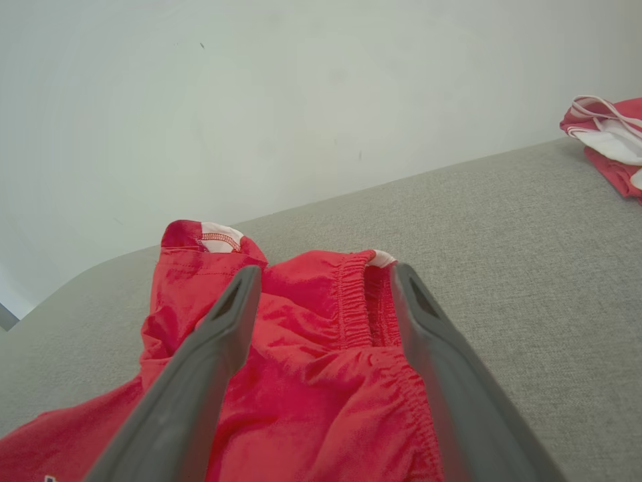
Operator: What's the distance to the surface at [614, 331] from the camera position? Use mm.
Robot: 154
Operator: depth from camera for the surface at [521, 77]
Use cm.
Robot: 49.0
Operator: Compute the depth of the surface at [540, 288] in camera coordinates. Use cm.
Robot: 19.2
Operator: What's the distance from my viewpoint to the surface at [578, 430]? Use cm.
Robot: 12.7
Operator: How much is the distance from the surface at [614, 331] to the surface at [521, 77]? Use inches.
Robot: 18.5
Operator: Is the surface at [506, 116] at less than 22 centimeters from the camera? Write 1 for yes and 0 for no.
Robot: 0
